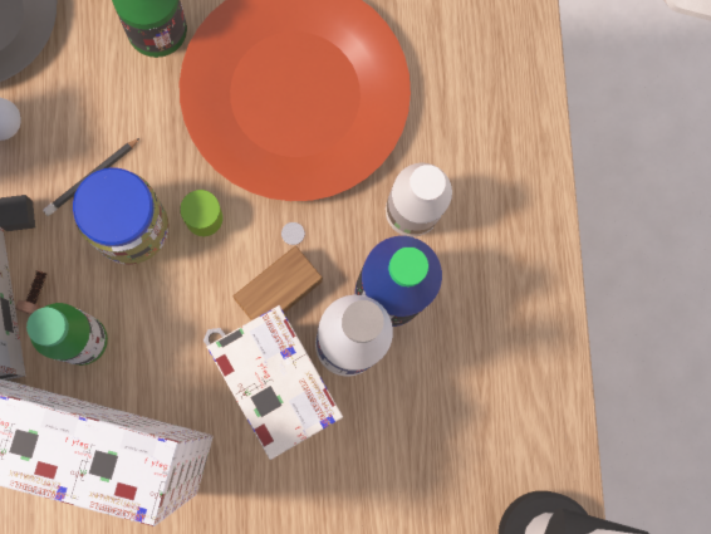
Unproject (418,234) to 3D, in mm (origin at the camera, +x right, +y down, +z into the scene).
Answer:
(60, -31, 982)

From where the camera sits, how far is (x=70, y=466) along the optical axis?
0.662m

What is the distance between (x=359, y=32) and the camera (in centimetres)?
100.7

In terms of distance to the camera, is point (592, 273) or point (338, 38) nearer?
point (338, 38)

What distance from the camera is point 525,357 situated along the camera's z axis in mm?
983

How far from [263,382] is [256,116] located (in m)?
0.310

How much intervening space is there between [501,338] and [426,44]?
0.976 feet

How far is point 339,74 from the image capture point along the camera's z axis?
100.9 cm

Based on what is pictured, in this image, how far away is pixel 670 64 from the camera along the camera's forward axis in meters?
1.684

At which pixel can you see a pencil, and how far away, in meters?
(104,163), 0.979 meters

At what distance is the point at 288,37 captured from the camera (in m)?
1.012

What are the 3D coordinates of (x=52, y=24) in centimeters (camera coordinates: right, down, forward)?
(-28.8, -23.0, 98.3)

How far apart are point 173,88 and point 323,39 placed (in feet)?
0.501

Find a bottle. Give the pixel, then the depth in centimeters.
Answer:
[353, 334], 74.5 centimeters

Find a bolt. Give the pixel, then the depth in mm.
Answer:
(33,294), 949 mm

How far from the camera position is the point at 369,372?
97.2cm

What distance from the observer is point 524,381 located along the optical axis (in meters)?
0.979

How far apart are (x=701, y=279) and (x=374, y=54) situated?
2.789 ft

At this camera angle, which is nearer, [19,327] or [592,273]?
[19,327]

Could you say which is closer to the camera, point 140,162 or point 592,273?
point 140,162
